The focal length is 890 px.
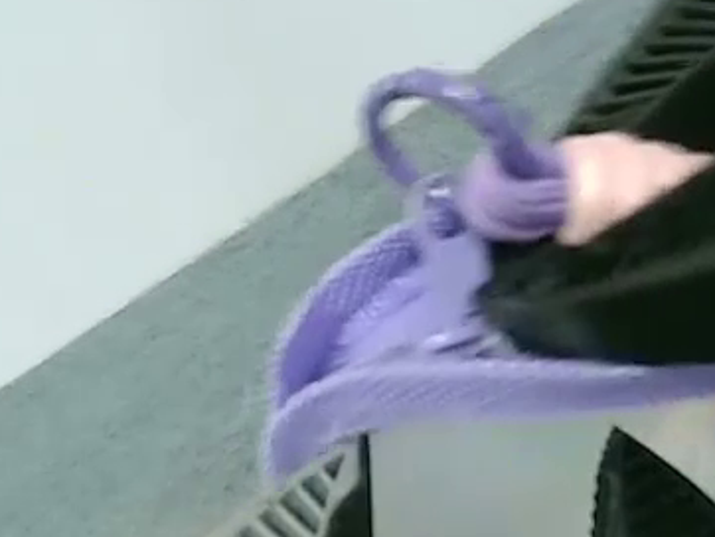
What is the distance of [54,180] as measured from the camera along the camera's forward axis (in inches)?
21.01

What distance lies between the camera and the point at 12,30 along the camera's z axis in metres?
0.499

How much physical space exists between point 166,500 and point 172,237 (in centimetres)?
20.5

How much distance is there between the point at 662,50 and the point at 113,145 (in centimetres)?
45.6

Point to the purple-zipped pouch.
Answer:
(475, 518)

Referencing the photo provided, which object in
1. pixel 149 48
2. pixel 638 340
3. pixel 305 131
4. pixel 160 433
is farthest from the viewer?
pixel 305 131

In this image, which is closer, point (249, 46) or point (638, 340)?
point (638, 340)

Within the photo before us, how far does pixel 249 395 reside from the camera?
469mm

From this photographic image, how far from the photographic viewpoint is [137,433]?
47.4 centimetres

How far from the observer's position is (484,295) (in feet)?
0.422

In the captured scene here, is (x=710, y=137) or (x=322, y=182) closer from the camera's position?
(x=710, y=137)

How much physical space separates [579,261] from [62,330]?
491 millimetres

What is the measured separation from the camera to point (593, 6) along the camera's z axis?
2.289 ft

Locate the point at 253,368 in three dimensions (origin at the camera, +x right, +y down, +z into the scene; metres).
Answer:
(-0.056, 0.054, 0.487)

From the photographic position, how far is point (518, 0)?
2.215 ft

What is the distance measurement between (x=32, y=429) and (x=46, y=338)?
69 millimetres

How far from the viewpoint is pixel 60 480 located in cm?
46.4

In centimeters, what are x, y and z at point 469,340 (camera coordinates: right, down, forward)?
(1.7, 1.1, 13.8)
